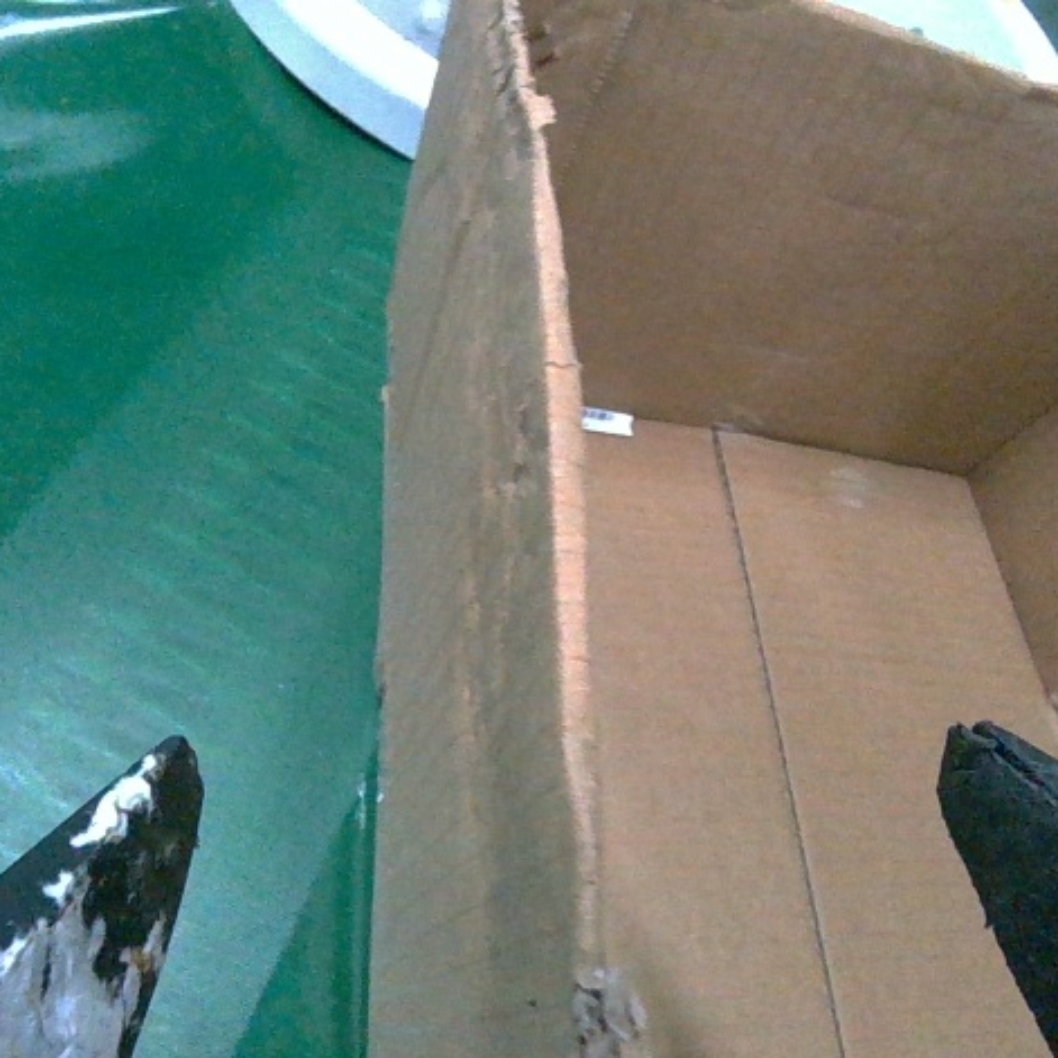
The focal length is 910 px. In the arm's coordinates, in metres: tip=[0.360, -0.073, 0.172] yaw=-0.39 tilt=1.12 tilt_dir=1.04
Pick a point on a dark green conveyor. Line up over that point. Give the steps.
Dark green conveyor: pixel (37, 450)
Spot straight below the gripper: (527, 819)
Offset right in the image ≈ -0.131 m
Offset up in the image ≈ 0.190 m
Image right, in the arm's axes = (cos(yaw), sin(yaw)) = (cos(-0.39), sin(-0.39)) = (0.925, -0.380)
Image up, in the arm's axes = (-sin(yaw), cos(yaw)) = (0.380, 0.925)
Move = offset right · image right + offset up · image up = -0.131 · (0.925, -0.380) + 0.190 · (0.380, 0.925) = (-0.049, 0.226) m
New position = tip + move = (0.360, -0.073) + (-0.049, 0.226) = (0.311, 0.153) m
Length of the move = √((-0.049)² + 0.226²) = 0.231 m
Lined up to begin with (within 0.02 m)? 0.231 ≥ 0.02, so no
